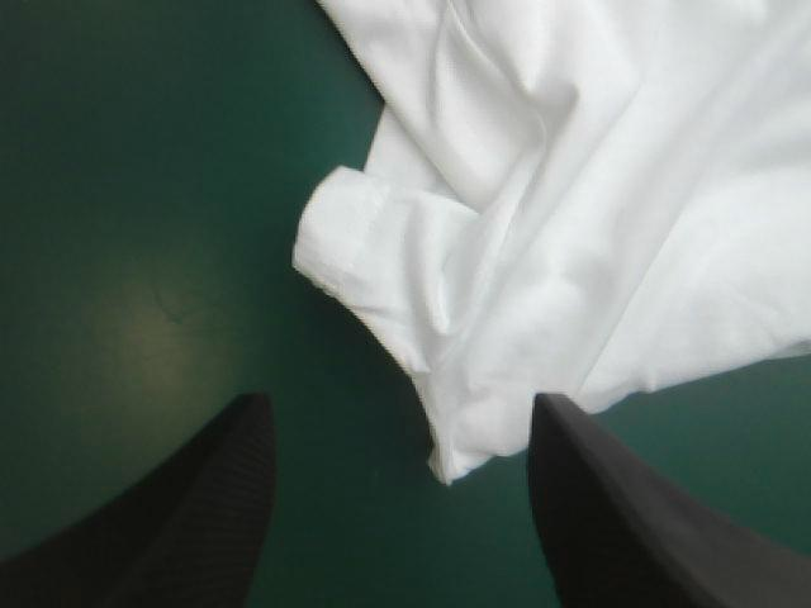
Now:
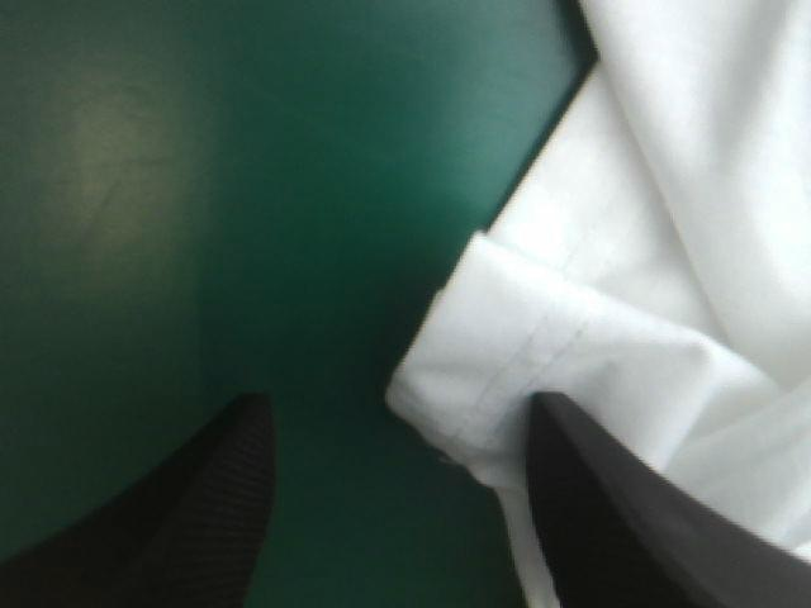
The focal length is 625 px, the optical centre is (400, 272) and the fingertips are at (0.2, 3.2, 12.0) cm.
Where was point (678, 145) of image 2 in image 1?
[413, 113]
